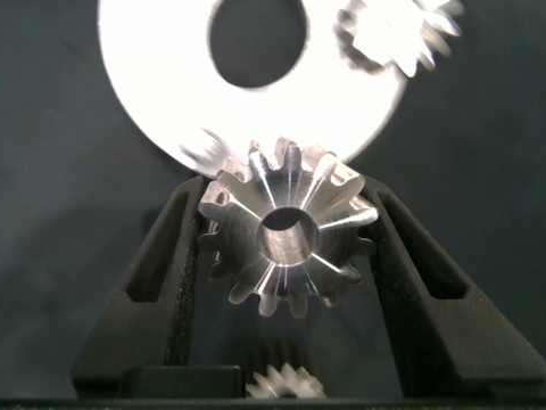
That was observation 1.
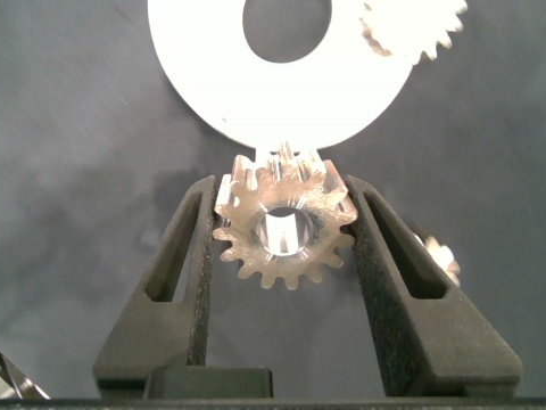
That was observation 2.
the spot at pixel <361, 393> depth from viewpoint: 0.273 m
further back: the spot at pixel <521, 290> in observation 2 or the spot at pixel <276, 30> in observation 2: the spot at pixel <521, 290> in observation 2
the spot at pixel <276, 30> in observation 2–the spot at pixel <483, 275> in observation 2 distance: 0.199 m
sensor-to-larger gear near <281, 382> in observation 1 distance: 0.187 m
